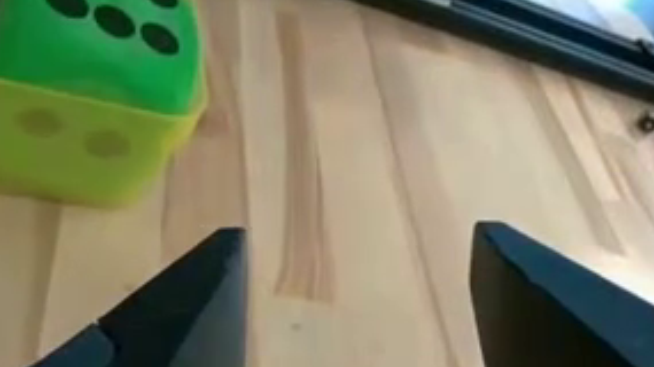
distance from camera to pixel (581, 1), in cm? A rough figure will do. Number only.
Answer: 77
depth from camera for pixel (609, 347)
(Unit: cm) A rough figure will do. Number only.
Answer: 7
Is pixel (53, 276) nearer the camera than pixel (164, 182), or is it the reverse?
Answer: pixel (53, 276)
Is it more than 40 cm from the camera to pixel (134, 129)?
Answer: No.
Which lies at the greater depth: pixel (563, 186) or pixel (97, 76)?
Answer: pixel (563, 186)
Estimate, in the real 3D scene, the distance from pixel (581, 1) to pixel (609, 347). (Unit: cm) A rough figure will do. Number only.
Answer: 76
